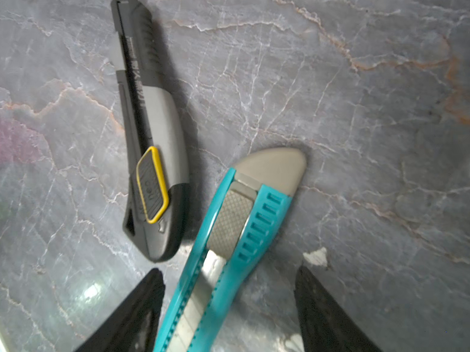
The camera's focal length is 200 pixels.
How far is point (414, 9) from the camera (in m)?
0.093
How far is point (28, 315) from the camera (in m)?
0.151
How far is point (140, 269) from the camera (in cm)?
12.6
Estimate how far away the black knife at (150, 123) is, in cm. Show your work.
Real span ~ 14.0 cm
Opposite edges: (144, 5), (159, 261)
Span in pixels = sqrt((159 - 144)**2 + (261 - 5)**2) = 256 px
Depth = focal length * real span / span in pixels = 200 * 14.0 / 256 = 10.9 cm
